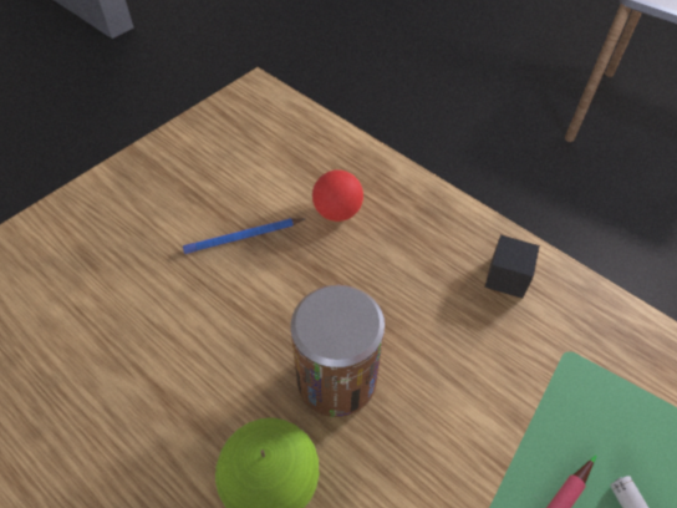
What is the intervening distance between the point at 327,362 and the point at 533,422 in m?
0.214

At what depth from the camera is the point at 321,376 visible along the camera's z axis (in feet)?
1.519

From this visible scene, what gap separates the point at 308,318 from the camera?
1.525ft

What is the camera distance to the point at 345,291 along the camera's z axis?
479mm

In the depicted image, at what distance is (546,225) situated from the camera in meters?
1.526

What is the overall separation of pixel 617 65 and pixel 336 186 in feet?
5.652

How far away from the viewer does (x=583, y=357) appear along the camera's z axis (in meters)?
0.565

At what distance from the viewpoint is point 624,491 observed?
476mm

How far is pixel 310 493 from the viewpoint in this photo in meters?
0.450

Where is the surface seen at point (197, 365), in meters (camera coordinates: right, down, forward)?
(-0.132, 0.104, 0.561)

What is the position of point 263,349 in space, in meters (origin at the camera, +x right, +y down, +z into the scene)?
(-0.072, 0.091, 0.571)

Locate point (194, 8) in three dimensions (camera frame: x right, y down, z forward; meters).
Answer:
(-0.505, -0.866, 2.101)

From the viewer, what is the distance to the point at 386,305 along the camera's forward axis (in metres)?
0.600

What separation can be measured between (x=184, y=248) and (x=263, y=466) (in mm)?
276

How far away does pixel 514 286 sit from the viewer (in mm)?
595
